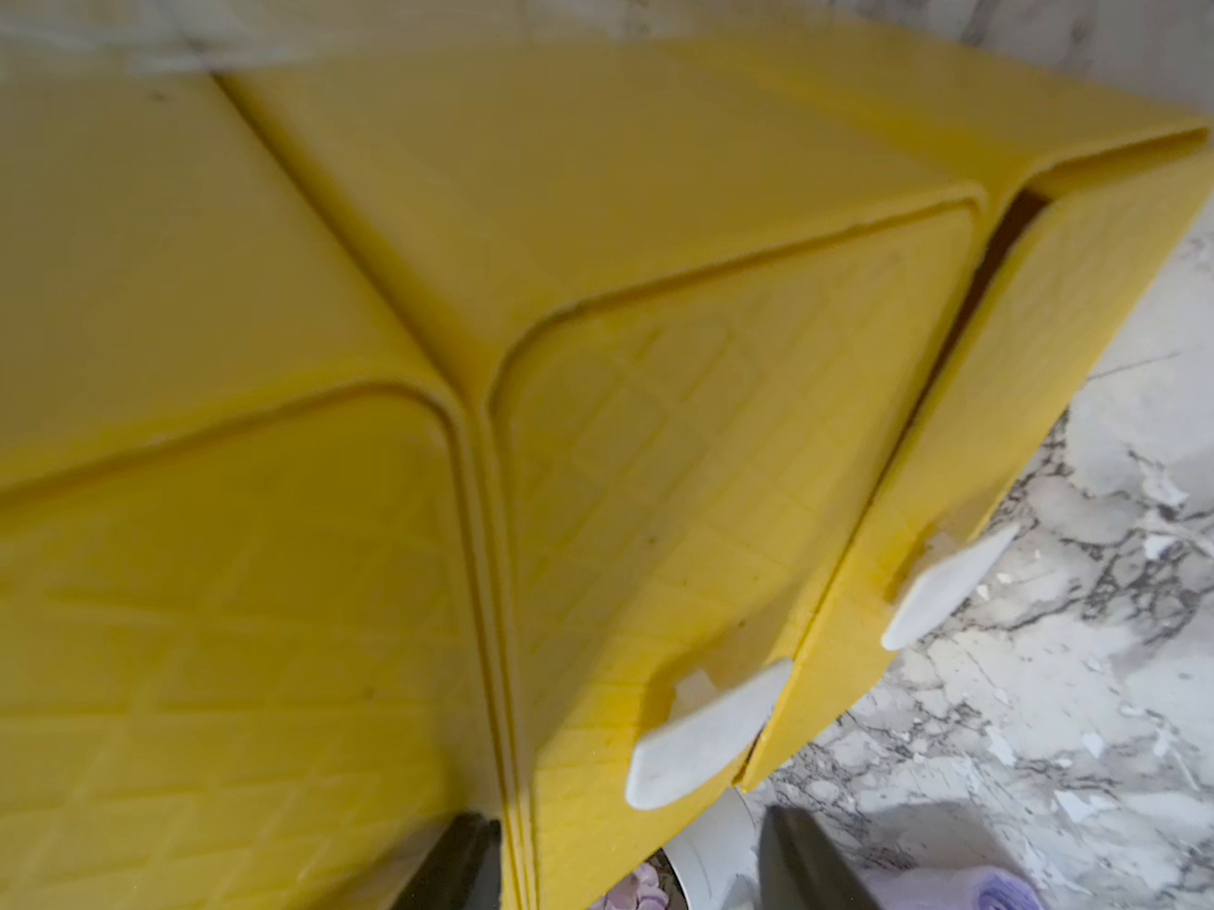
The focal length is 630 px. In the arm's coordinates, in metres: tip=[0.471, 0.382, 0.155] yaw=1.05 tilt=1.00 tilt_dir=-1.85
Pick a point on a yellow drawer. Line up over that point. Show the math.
Yellow drawer: at (102, 698)
Spot straight below the gripper: (1099, 507)
Gap right in the image ~ -0.007 m
Gap up in the image ~ 0.059 m, after correcting for the viewing angle (in raw pixels, the point is below the landing spot)
Image right, in the arm's axes = (cos(yaw), sin(yaw)) = (cos(1.05), sin(1.05)) = (0.498, 0.867)
Image up, in the arm's axes = (-sin(yaw), cos(yaw)) = (-0.867, 0.498)
Move = gap right * image right + gap up * image up = -0.007 * (0.498, 0.867) + 0.059 * (-0.867, 0.498) = (-0.055, 0.023) m
New position = tip + move = (0.471, 0.382) + (-0.055, 0.023) = (0.416, 0.405) m
Length of the move = sqrt((-0.055)**2 + 0.023**2) = 0.060 m
Already lined up (within 0.02 m)? 0.060 >= 0.02, so no
